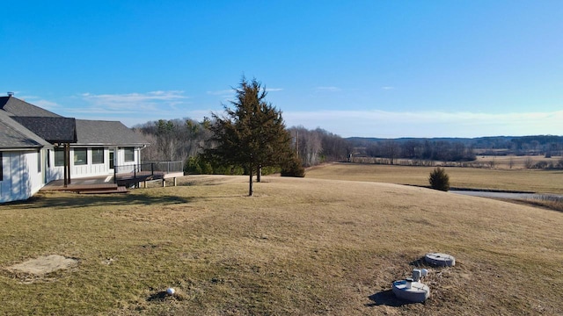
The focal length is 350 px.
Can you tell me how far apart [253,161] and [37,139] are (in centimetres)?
1088

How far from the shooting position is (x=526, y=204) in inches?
1119

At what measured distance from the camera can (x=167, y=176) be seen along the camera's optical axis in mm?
22344

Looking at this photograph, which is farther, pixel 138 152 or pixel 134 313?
pixel 138 152

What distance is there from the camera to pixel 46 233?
10.3m

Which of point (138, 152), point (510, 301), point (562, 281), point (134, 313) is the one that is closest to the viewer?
point (134, 313)

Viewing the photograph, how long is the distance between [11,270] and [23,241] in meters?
2.35

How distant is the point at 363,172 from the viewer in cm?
7694

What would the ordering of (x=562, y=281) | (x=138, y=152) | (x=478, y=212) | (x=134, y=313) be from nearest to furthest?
(x=134, y=313) → (x=562, y=281) → (x=478, y=212) → (x=138, y=152)

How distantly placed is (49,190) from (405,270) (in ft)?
58.2

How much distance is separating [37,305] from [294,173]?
31.5 m

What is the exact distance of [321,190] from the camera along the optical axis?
22.5m

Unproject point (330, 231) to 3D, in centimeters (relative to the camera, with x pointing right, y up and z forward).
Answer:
(171, -257, 1223)

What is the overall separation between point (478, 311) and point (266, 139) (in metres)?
13.5

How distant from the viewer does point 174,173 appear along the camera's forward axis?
23078 millimetres

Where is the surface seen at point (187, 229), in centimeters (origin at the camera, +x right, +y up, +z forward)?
(-310, -237, 1157)

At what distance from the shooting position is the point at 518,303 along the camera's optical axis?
677cm

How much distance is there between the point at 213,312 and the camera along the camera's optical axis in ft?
19.4

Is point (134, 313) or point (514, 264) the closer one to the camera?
point (134, 313)

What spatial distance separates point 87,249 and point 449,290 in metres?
8.62

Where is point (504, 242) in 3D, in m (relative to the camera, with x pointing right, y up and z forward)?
(7.63, -2.91, 11.98)

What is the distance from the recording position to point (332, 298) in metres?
6.64

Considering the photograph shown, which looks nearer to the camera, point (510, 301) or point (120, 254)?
point (510, 301)
